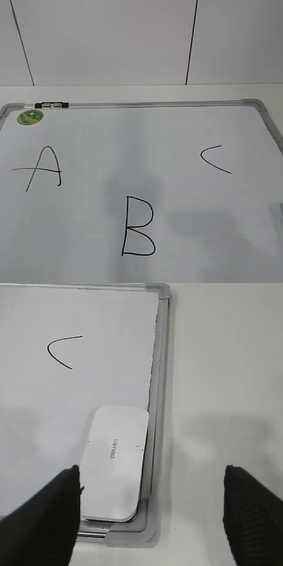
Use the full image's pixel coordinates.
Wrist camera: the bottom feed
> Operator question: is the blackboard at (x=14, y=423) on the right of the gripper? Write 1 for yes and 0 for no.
0
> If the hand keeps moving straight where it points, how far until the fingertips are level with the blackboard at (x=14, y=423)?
About 24.9cm along the axis.
